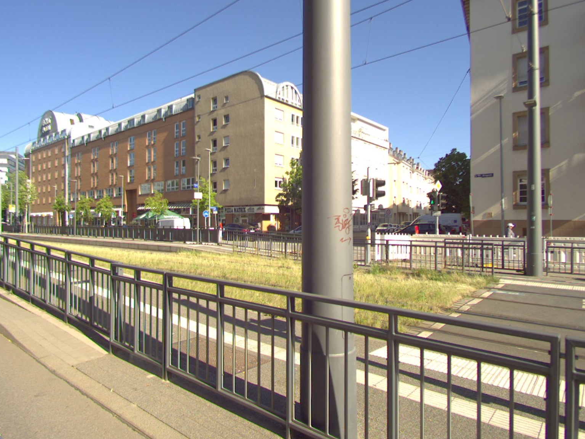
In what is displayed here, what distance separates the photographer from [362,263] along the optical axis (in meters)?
14.6

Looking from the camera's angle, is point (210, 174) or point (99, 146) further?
point (99, 146)

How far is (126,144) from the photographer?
64.5 metres

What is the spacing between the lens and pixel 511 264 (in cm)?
1179

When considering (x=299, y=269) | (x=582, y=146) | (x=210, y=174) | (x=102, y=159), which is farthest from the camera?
(x=102, y=159)

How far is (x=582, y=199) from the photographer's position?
20.1 m

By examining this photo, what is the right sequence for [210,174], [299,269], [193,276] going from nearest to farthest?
[193,276] < [299,269] < [210,174]

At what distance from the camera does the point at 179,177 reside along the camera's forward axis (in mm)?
54780

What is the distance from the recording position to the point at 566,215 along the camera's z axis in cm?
2044

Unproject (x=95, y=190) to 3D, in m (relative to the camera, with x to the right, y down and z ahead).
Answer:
(-38.58, -5.52, 71.53)

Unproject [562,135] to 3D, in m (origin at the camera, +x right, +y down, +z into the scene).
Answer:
(13.72, -4.16, 20.49)

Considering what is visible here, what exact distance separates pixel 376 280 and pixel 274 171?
36357 mm

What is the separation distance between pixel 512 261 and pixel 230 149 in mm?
38469

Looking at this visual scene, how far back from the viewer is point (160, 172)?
5786 cm

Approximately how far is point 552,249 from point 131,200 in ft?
212

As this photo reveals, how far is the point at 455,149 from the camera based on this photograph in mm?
57998

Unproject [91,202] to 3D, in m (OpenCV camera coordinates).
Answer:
(-35.04, -2.82, 63.60)

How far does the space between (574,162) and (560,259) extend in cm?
1023

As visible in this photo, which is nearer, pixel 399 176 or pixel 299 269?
pixel 299 269

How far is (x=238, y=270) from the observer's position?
1098 cm

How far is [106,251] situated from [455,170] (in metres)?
48.1

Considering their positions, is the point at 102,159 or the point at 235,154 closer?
the point at 235,154

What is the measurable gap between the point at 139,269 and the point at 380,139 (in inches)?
2625
